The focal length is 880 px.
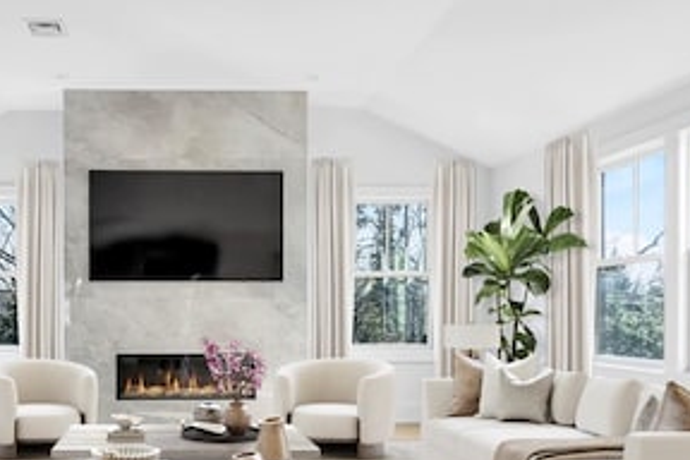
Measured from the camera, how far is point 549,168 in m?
7.77

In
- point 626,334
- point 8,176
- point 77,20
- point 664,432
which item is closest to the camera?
point 664,432

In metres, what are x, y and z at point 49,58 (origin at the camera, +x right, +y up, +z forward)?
(-2.28, 1.33, 6.68)

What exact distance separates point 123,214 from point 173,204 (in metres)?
0.44

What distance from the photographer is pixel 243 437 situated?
4468 millimetres

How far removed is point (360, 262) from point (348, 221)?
1.70 feet

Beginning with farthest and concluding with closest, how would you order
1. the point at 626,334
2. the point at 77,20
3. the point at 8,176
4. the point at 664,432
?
the point at 8,176 > the point at 626,334 > the point at 77,20 > the point at 664,432

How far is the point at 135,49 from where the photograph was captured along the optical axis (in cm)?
654

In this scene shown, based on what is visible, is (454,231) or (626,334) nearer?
(626,334)

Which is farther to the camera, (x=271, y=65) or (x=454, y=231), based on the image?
(x=454, y=231)

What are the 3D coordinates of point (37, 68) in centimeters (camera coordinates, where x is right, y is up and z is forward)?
(-246, 130, 690)

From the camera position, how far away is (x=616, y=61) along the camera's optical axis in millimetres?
6141

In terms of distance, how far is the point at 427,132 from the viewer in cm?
888

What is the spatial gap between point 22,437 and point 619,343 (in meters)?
4.52

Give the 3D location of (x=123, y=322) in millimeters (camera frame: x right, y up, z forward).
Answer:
(-1897, -785, 7367)

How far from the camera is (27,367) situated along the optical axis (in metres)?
6.61

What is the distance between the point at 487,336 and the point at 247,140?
2609mm

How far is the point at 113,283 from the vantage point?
7.41m

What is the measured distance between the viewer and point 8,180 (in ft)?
27.1

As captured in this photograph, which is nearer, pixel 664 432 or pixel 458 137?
pixel 664 432

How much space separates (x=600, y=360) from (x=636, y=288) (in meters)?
0.65

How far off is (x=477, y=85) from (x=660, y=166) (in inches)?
56.3

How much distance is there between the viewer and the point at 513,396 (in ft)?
18.7
